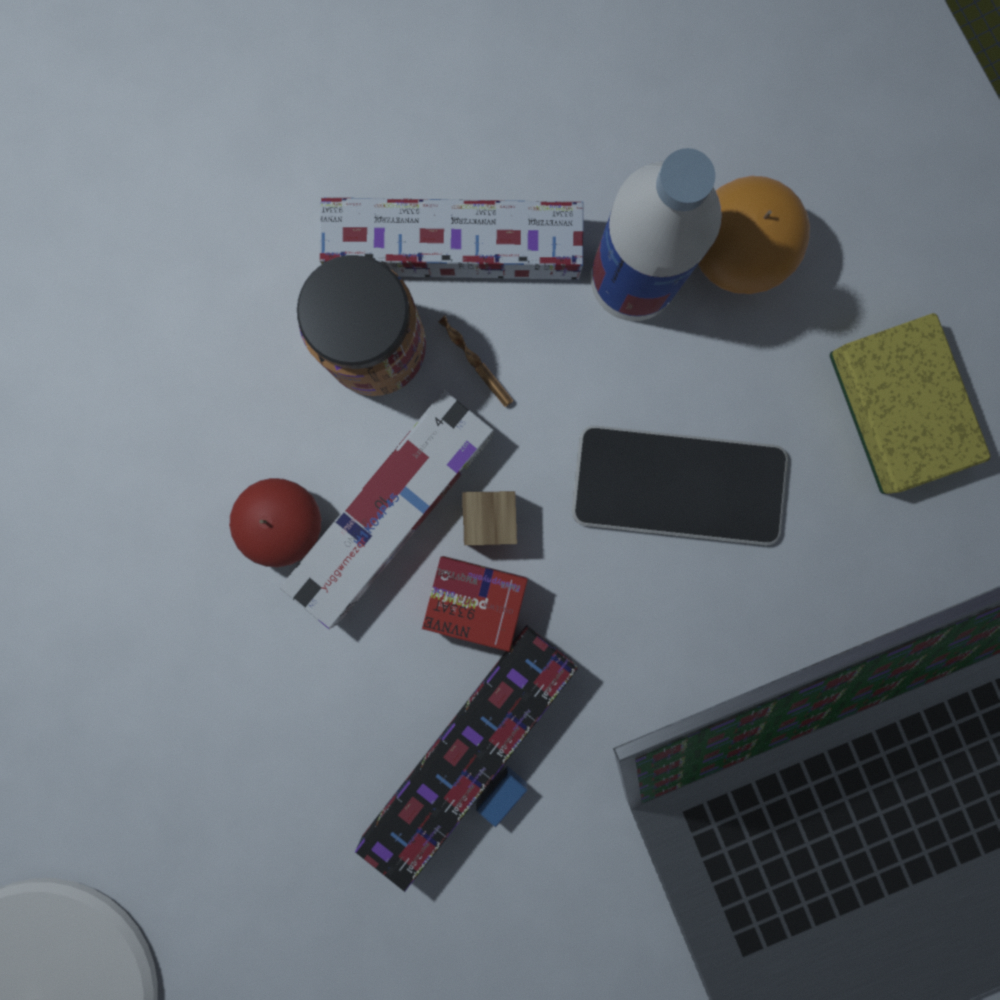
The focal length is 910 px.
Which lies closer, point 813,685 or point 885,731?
point 813,685

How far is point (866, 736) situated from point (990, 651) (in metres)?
0.104

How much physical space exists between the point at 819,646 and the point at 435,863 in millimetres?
325

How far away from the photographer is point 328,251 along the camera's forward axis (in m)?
0.648

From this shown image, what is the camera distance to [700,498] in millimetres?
670

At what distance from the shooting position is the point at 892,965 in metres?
0.652

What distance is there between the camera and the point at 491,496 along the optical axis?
25.21 inches

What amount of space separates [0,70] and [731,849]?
79.6 cm

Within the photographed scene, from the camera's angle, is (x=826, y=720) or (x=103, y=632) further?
(x=103, y=632)

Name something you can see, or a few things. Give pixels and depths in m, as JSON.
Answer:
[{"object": "phone", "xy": [679, 485], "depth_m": 0.670}, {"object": "jar", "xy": [361, 324], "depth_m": 0.572}]

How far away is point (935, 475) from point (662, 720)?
264 mm

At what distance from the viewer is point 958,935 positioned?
653 millimetres

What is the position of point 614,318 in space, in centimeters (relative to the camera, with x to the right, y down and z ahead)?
(8.6, -13.6, 68.4)

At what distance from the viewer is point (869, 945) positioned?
653 mm

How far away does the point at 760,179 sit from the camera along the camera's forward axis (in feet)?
2.050

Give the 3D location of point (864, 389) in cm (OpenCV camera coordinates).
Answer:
(26.2, -7.9, 65.3)

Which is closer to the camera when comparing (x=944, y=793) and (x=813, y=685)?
(x=813, y=685)

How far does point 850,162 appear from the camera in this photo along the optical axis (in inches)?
27.14
